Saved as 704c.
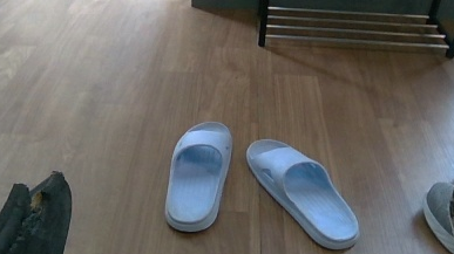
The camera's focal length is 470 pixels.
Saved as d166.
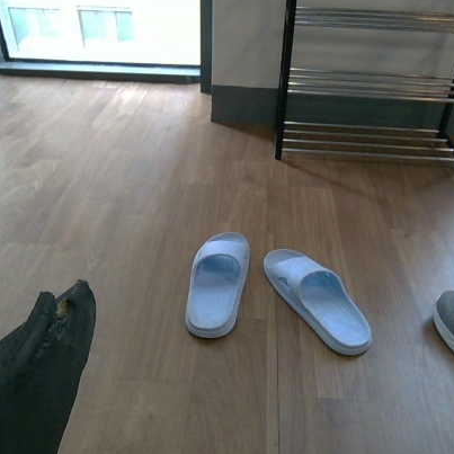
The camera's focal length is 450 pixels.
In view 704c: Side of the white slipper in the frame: right.
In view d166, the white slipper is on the right.
